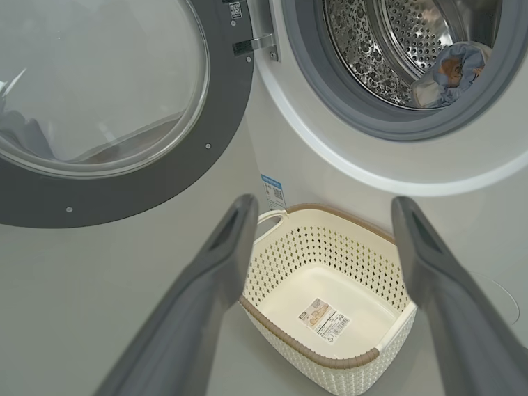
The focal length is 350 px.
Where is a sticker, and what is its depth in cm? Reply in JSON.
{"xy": [322, 318], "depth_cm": 59.2}
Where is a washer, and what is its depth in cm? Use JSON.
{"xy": [68, 72], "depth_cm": 36.9}
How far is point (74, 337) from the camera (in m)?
0.603
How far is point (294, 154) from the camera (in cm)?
60.4
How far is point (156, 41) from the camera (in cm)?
41.5
